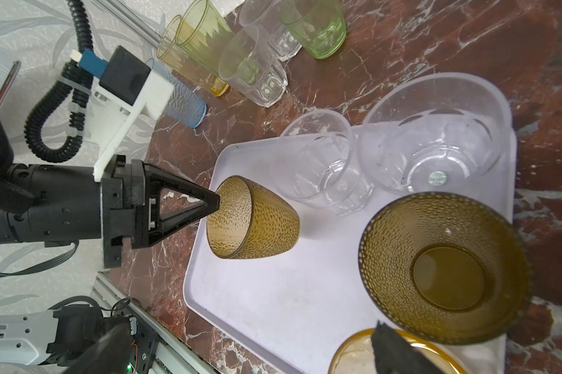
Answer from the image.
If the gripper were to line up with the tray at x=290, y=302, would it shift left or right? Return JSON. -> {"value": "right"}
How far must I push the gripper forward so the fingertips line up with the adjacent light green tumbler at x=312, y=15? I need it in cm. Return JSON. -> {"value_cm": 31.1}
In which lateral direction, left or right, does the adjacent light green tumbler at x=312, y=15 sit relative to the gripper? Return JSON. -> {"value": "right"}
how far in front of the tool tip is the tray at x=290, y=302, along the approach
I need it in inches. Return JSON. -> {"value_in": 5.7}
